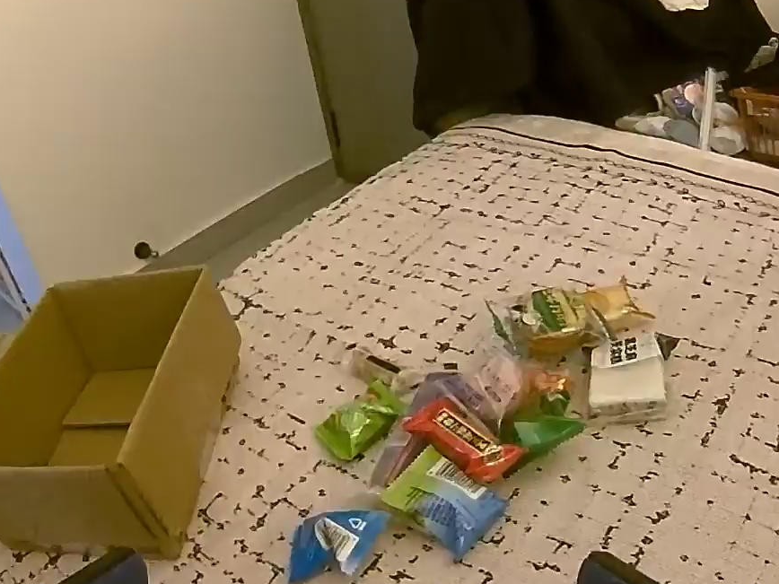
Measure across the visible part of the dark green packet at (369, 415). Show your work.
Physical span: about 6.2 cm
Edge pixels: (327, 451), (395, 394)
Span in pixels = sqrt((395 - 327)^2 + (451 - 394)^2) = 89 px
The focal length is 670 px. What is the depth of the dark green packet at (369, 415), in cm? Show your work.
Distance from the camera = focal length * physical span / span in pixels = 670 * 6.2 / 89 = 46.7 cm
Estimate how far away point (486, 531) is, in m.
0.37
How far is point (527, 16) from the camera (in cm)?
70.5
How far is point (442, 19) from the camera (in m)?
0.80
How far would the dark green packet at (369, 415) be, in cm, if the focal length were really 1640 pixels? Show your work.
Distance from the camera = focal length * physical span / span in pixels = 1640 * 6.2 / 89 = 114.2 cm
